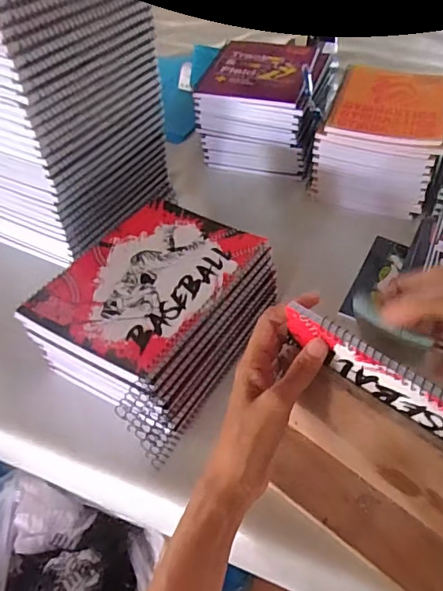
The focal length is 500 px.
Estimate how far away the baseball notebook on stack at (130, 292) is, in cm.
48.4
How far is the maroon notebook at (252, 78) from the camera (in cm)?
74.5
